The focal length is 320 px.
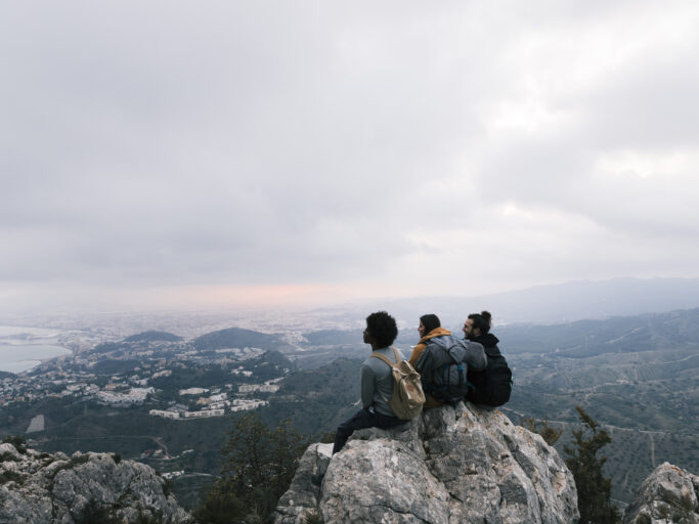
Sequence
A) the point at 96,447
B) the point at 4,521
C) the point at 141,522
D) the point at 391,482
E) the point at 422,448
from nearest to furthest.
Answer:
1. the point at 391,482
2. the point at 422,448
3. the point at 141,522
4. the point at 4,521
5. the point at 96,447

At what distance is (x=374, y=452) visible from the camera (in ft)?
21.8

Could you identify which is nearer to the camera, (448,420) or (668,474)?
(448,420)

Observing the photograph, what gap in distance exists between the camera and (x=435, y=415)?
26.9 ft

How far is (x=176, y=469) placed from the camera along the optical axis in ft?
214

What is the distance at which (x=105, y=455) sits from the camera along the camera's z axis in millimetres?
23984

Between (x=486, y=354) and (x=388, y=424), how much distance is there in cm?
336

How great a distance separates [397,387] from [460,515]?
294cm

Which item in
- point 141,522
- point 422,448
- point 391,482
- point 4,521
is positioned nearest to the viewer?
point 391,482

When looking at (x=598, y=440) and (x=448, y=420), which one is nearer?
(x=448, y=420)

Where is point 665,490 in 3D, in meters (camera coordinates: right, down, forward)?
(9.38, 7.02, 9.70)

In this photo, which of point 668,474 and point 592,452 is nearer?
point 668,474

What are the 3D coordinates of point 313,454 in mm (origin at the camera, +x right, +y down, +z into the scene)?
(-1241, 6794, 10558)

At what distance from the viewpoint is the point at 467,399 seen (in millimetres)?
8965

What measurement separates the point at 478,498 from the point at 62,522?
25.3 m

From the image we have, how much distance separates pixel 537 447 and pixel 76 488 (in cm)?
2764

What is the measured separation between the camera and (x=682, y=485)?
9.81 metres

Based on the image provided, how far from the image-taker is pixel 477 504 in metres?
6.77

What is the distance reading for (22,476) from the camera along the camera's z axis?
63.0 feet

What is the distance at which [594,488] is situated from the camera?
46.3ft

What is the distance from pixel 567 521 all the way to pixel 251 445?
60.4 ft

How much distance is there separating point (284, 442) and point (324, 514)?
1648 cm

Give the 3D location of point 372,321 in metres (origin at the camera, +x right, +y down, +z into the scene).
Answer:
(0.48, 1.47, 6.95)
